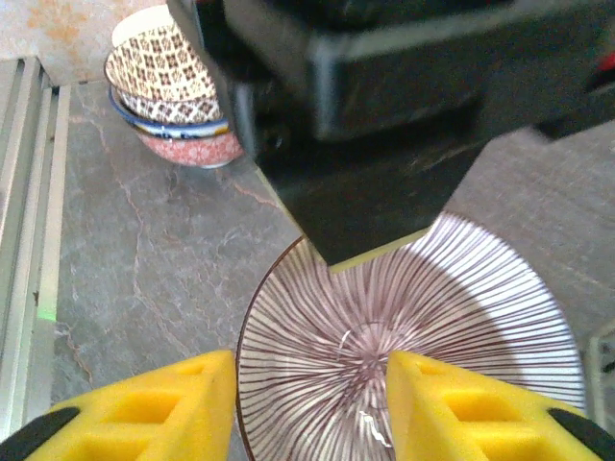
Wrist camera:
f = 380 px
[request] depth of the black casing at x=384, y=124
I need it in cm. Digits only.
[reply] 4.4
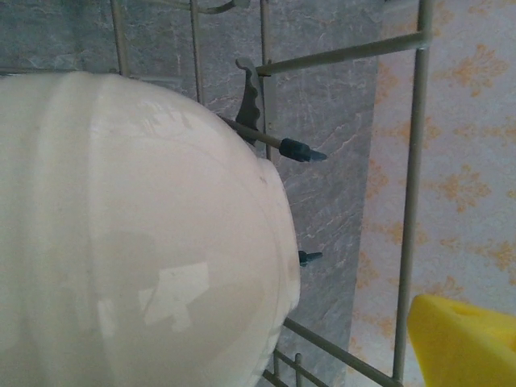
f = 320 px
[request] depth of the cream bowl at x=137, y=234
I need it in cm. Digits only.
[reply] 7.0
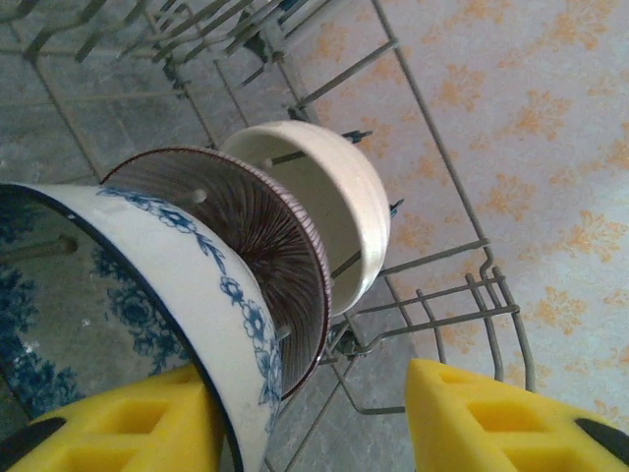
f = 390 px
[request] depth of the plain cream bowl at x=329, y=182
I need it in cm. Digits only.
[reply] 19.3
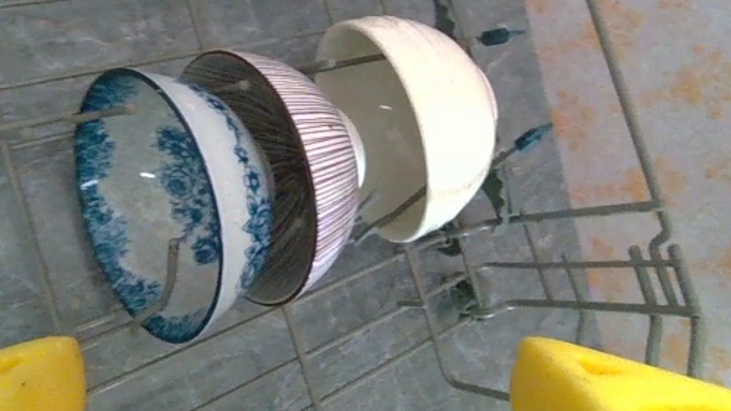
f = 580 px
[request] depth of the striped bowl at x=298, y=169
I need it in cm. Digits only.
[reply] 22.1
